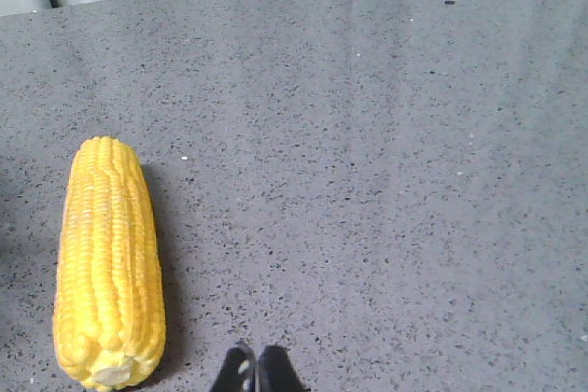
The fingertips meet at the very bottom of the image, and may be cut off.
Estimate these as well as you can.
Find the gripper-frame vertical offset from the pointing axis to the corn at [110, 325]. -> 4.2 centimeters down
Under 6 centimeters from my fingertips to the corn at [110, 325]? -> no
